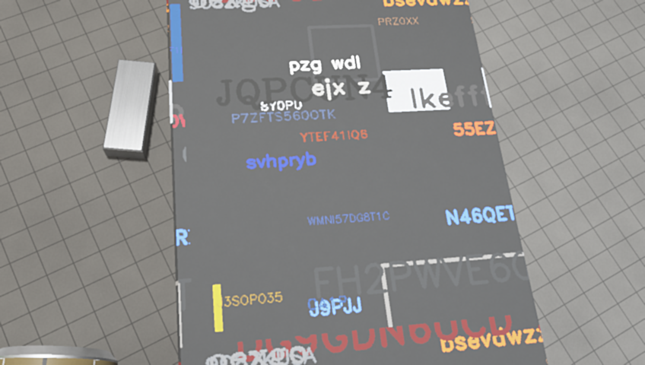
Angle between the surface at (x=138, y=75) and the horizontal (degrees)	0 degrees
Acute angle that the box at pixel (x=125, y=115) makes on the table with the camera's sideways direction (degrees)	88 degrees
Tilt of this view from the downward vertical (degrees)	21 degrees
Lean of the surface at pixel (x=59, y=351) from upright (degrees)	44 degrees
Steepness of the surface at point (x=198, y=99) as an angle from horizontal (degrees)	0 degrees
